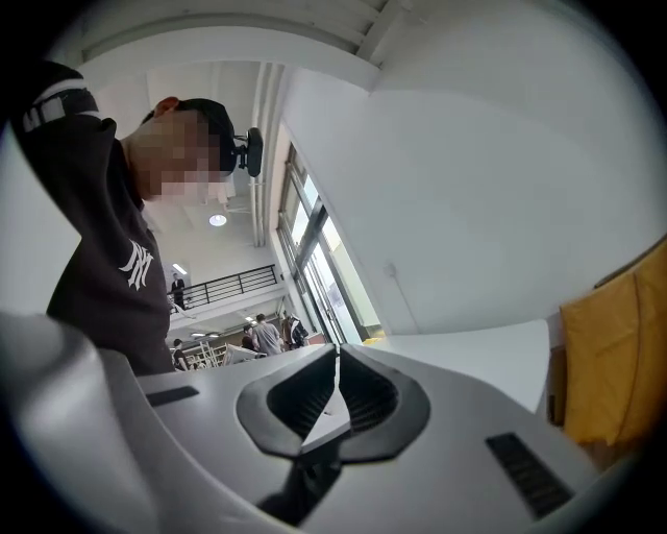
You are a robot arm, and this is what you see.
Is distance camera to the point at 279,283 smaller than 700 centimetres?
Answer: Yes.
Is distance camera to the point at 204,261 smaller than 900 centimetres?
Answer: Yes.
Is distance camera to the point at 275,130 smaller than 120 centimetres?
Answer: No.
